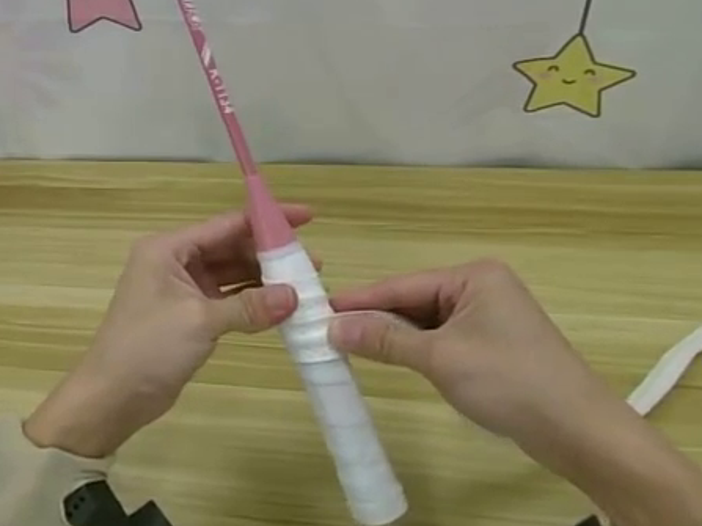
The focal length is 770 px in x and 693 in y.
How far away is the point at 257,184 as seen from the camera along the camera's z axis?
0.39 metres

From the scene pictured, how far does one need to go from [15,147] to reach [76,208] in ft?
0.36

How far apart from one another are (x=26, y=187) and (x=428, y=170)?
0.39 m

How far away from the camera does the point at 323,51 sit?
65.3 centimetres

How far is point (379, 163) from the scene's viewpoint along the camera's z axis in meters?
0.77

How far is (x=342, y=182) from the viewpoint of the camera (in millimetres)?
726

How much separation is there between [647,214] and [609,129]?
8.7 cm

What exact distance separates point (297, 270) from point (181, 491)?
0.715 ft

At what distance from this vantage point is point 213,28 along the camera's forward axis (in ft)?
2.03

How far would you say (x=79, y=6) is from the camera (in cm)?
62.4

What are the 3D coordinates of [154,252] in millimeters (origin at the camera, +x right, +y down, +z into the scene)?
(-98, -5, 380)

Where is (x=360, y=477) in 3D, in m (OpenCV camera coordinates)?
(0.001, 0.116, 0.408)

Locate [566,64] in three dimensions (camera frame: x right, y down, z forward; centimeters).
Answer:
(17.1, -18.3, 67.7)

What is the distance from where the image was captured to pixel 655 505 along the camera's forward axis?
0.36m

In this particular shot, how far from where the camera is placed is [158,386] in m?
0.37

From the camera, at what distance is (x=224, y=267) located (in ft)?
1.39
